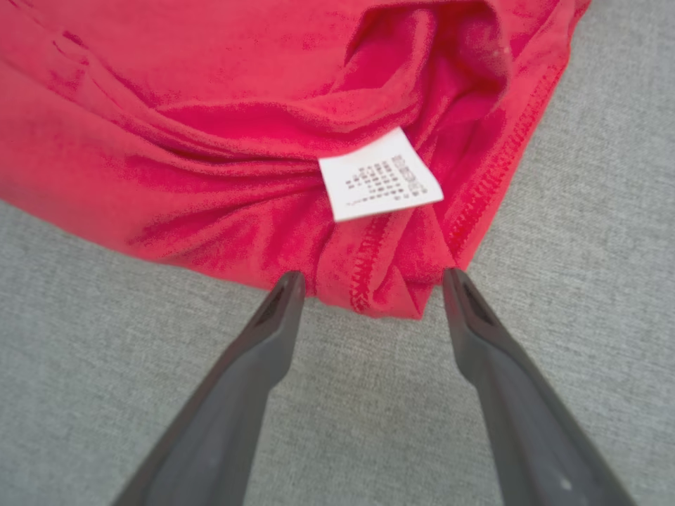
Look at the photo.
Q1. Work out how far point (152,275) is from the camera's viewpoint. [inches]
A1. 5.1 in.

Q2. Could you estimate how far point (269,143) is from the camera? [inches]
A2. Estimated at 4.7 in.

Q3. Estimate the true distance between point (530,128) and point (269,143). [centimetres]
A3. About 9.2 cm.

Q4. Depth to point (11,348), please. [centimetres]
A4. Around 13.0 cm.

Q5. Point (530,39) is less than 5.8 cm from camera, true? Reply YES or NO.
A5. NO

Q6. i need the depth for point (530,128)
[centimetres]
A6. Depth: 11.9 cm.

